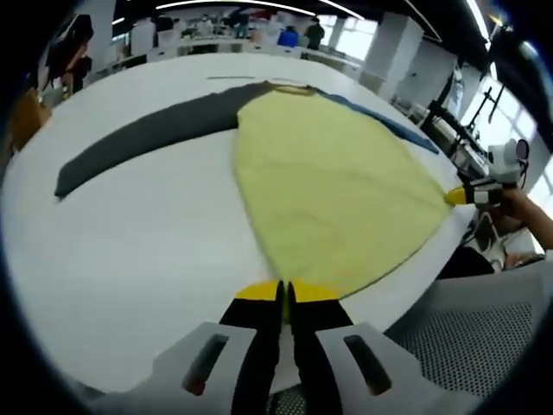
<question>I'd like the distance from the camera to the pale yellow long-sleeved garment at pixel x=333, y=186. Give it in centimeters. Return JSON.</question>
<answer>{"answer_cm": 19.5}</answer>
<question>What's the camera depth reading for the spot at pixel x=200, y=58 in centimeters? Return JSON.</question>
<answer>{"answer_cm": 58.3}</answer>
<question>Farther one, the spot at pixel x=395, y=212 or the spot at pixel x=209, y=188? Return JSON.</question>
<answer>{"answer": "spot at pixel x=395, y=212"}</answer>
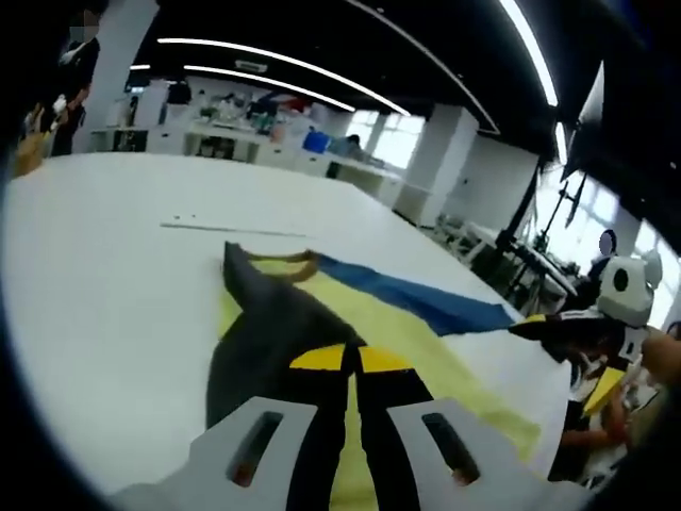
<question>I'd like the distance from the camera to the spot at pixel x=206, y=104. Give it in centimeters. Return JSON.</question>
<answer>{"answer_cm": 363.7}</answer>
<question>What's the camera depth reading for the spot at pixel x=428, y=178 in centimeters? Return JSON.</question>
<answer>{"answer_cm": 363.8}</answer>
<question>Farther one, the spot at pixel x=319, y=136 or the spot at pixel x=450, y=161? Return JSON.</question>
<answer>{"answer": "spot at pixel x=450, y=161"}</answer>
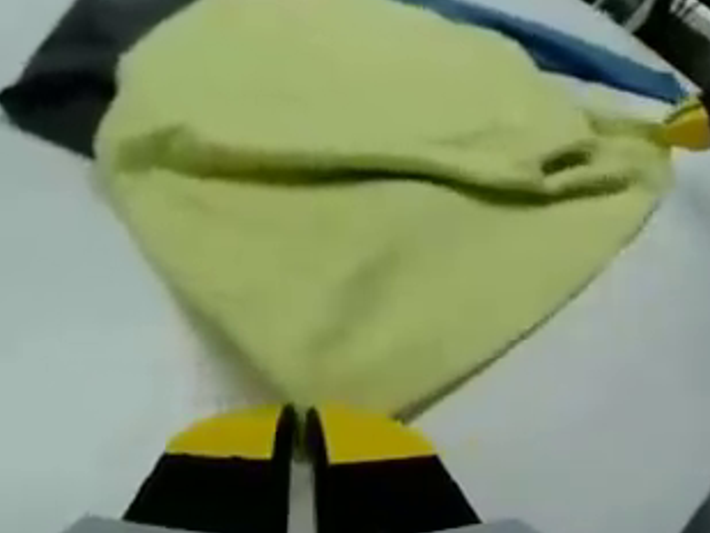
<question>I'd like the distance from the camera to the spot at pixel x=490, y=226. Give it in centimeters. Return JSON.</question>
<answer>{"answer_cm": 22.1}</answer>
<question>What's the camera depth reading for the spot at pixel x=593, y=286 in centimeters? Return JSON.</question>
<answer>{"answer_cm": 22.9}</answer>
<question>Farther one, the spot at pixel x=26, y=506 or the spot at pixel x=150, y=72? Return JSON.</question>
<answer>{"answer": "spot at pixel x=150, y=72"}</answer>
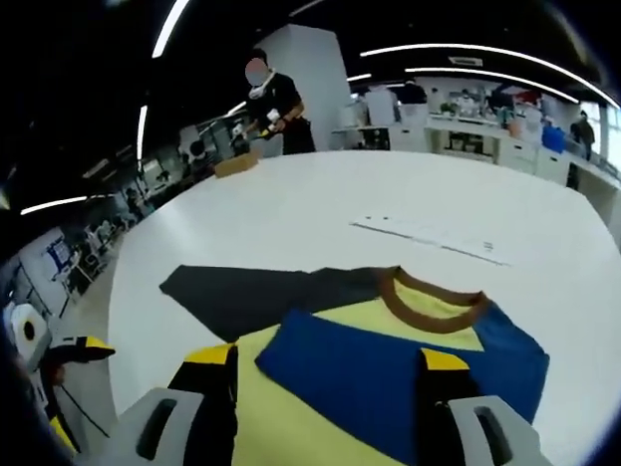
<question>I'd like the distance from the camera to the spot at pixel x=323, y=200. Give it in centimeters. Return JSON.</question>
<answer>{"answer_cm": 52.2}</answer>
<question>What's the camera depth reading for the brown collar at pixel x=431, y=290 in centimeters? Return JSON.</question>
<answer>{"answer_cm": 21.5}</answer>
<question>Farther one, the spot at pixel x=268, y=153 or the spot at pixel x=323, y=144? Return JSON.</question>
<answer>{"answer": "spot at pixel x=323, y=144"}</answer>
